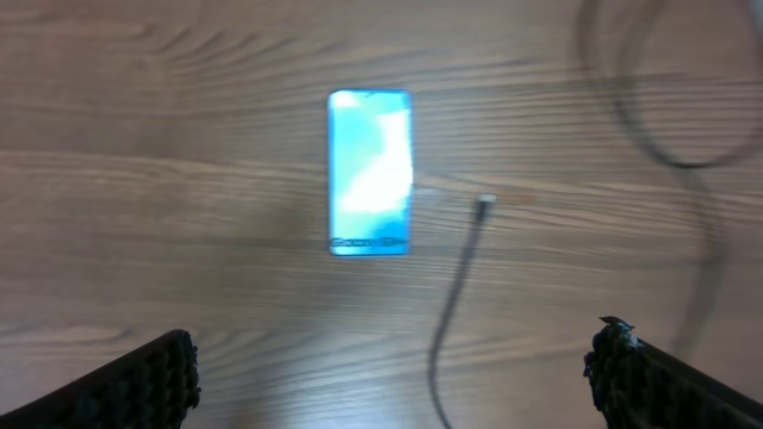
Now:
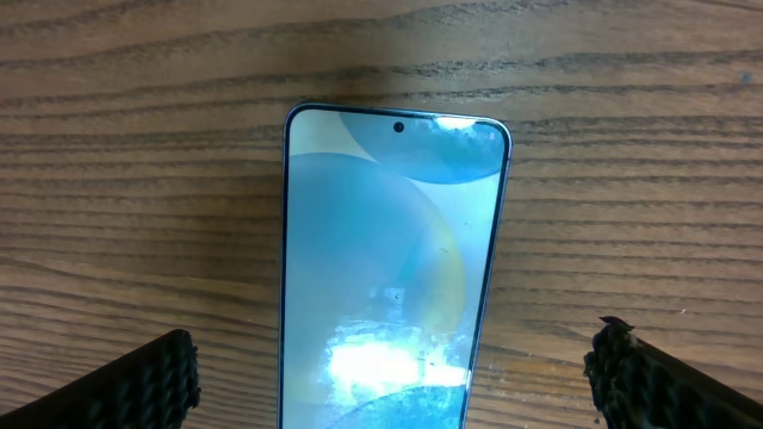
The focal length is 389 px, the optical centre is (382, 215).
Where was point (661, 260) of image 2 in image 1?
[476, 142]
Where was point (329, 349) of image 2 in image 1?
[351, 186]
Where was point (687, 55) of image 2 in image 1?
[466, 68]
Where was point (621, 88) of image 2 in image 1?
[447, 80]
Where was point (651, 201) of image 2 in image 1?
[467, 120]
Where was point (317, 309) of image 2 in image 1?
[345, 169]
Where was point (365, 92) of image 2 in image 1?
[357, 86]
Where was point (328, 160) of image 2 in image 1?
[346, 109]
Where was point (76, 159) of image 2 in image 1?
[248, 117]
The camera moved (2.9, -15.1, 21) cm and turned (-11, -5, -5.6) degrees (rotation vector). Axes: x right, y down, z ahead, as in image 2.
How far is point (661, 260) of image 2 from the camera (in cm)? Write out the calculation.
In image 1: (476, 142)
Lens distortion: small
Corrected for the turn = (476, 142) rotated by (11, 5, 5.6) degrees = (530, 70)
Shift in y = 70 - 260 = -190 px
Pixels from centre = 70 - 215 = -145 px
Depth = (focal length * move down - pixels from centre * move ahead) / shift = (389 * (-15.1) - (-145) * 21) / (-190) = (-5873.9 - (-3045)) / (-190) = -2828.9 / (-190) = 14.9 cm
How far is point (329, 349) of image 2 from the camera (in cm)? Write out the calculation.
In image 1: (351, 186)
Lens distortion: small
Corrected for the turn = (351, 186) rotated by (11, 5, 5.6) degrees = (391, 108)
Shift in y = 108 - 349 = -241 px
Pixels from centre = 108 - 215 = -107 px
Depth = (focal length * move down - pixels from centre * move ahead) / shift = (389 * (-15.1) - (-107) * 21) / (-241) = (-5873.9 - (-2247)) / (-241) = -3626.9 / (-241) = 15.0 cm
